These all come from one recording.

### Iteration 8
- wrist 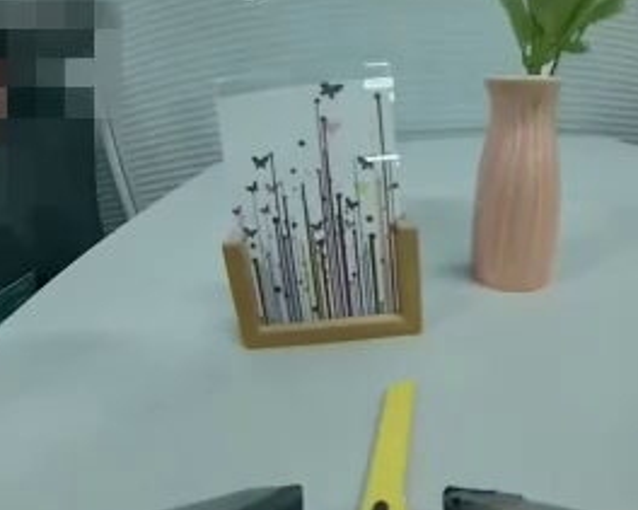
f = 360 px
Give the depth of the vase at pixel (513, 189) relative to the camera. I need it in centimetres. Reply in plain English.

The distance from the camera to the vase at pixel (513, 189) is 19.4 centimetres.

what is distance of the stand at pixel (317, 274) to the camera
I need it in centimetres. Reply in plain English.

The stand at pixel (317, 274) is at a depth of 20.2 centimetres.


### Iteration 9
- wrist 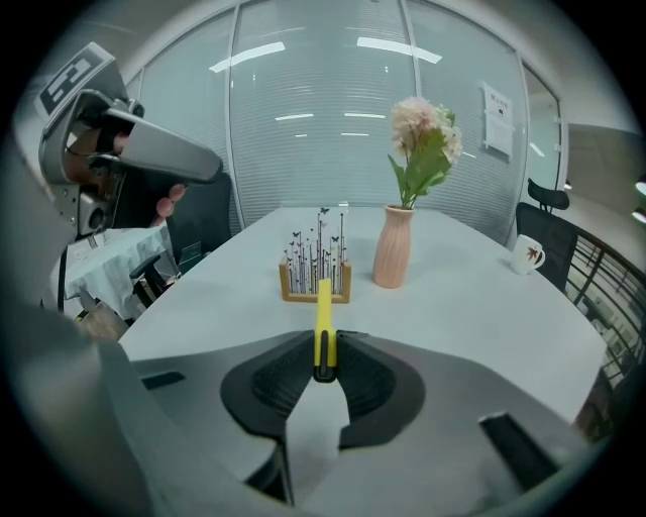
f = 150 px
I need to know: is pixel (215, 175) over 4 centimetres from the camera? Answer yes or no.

Yes

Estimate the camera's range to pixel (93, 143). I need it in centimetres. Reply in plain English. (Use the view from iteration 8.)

The estimated depth of pixel (93, 143) from the camera is 87.7 centimetres.


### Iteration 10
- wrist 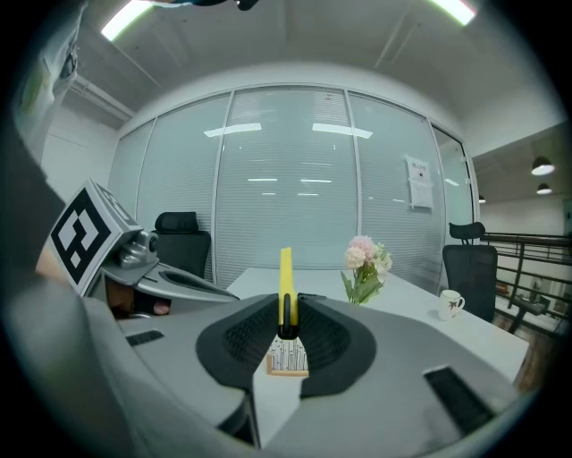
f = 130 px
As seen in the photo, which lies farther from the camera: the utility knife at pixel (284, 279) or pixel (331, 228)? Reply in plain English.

Between the utility knife at pixel (284, 279) and pixel (331, 228), the one lying at greater depth is pixel (331, 228).

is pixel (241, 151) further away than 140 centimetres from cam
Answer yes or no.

No

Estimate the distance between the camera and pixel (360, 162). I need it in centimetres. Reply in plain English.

The camera sees pixel (360, 162) at a depth of 95.0 centimetres.

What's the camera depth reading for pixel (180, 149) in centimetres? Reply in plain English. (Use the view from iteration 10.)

The depth of pixel (180, 149) is 100.5 centimetres.

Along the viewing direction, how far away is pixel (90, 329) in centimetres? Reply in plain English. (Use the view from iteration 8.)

Pixel (90, 329) appears at a camera distance of 26.0 centimetres.

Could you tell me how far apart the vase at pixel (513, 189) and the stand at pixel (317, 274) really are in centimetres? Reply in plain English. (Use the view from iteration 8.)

As the crow flies, the vase at pixel (513, 189) to the stand at pixel (317, 274) is 12.3 centimetres.

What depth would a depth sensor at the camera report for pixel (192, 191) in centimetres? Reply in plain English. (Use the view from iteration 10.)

The depth of pixel (192, 191) is 99.8 centimetres.

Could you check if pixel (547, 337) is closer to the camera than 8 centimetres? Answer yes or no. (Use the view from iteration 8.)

No

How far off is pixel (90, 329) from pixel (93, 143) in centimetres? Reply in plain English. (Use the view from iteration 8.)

The Euclidean distance from pixel (93, 143) to pixel (90, 329) measures 81.3 centimetres.

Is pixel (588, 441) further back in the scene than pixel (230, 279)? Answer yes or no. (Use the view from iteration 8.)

No

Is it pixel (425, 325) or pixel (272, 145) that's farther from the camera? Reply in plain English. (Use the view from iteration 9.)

Of pixel (425, 325) and pixel (272, 145), the one sitting further away is pixel (272, 145).

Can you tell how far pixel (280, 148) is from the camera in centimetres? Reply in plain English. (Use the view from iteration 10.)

As far as I can tell, pixel (280, 148) is 97.1 centimetres from the camera.

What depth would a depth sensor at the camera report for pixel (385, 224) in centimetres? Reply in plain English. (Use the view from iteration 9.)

The depth of pixel (385, 224) is 22.4 centimetres.

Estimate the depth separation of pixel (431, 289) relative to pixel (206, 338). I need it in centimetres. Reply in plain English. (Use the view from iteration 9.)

Subtracting the depth of pixel (206, 338) from that of pixel (431, 289) gives 7.5 centimetres.

